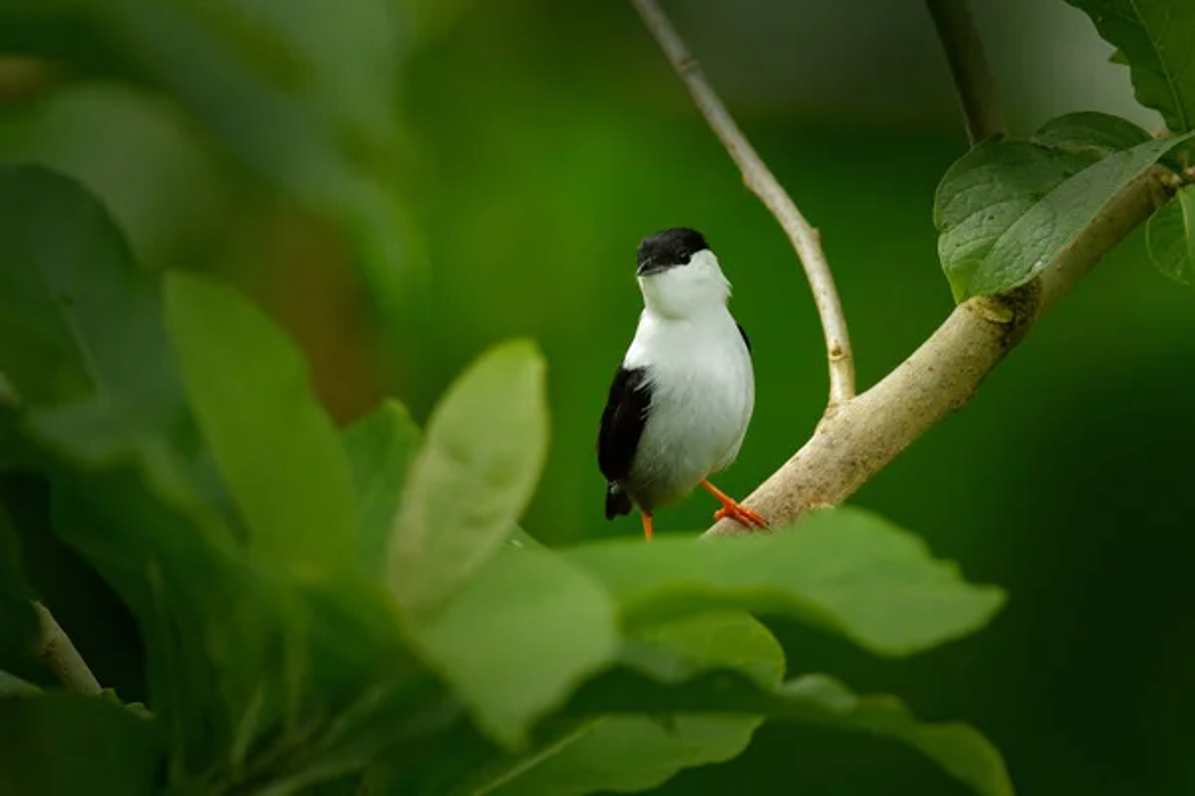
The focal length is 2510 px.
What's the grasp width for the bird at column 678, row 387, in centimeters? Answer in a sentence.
A grasp on the bird at column 678, row 387 requires a jaw opening of about 4.3 cm.
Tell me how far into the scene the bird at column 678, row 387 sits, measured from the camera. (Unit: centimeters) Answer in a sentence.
The bird at column 678, row 387 appears at a camera distance of 77.7 cm.
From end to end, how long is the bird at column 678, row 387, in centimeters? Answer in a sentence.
The length of the bird at column 678, row 387 is about 9.6 cm.
